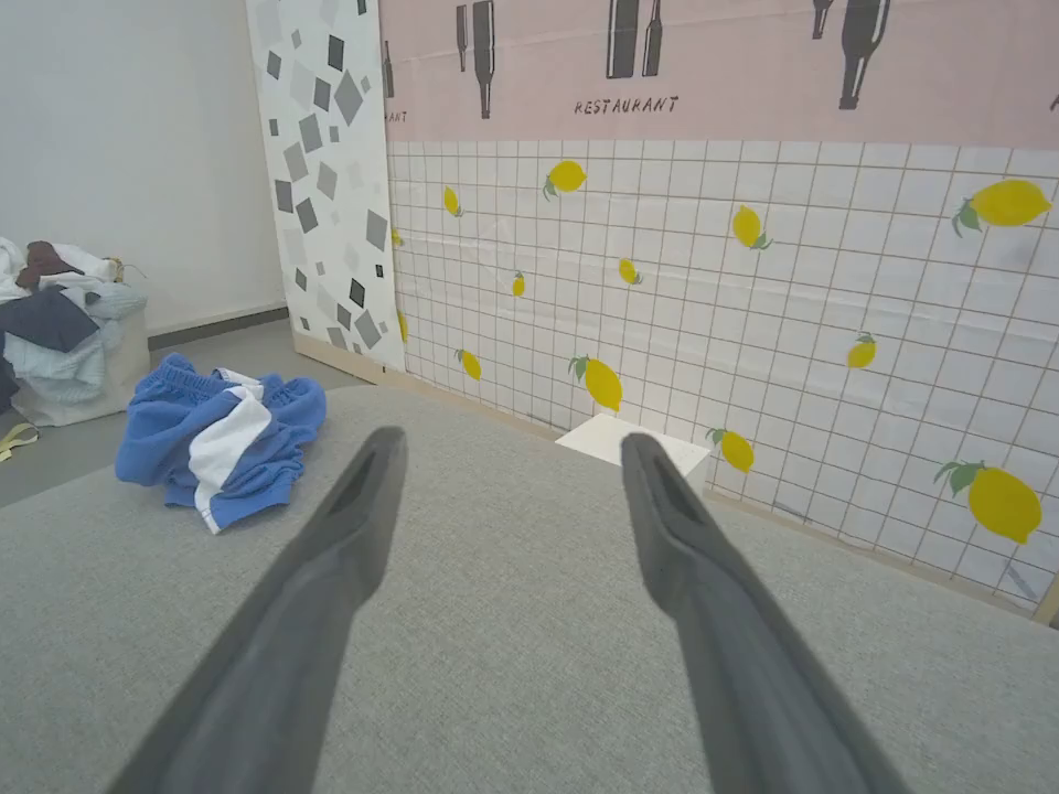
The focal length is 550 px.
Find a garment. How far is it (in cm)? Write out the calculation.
Location: (221, 426)
Opposite edges: (132, 401), (300, 472)
Apparent size = √((300 - 132)² + (472 - 401)²) = 182 px
True size ≈ 13.4 cm
Distance = focal length × true size / apparent size = 550 × 13.4 / 182 = 40.5 cm
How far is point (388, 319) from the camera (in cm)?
140.2
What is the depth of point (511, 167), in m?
1.001
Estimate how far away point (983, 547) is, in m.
0.692
